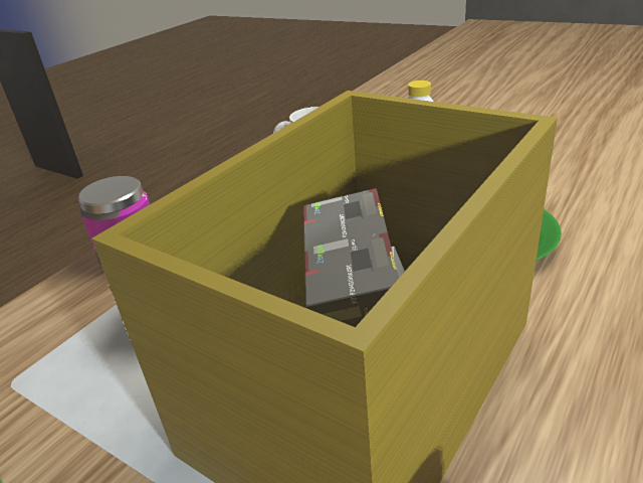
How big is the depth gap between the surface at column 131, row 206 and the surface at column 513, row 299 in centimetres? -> 19.1 cm
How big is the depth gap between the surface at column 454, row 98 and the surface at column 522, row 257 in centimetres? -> 66.5 cm
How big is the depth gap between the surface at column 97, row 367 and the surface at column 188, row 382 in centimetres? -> 19.2 cm
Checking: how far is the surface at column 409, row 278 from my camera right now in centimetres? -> 28.2 cm
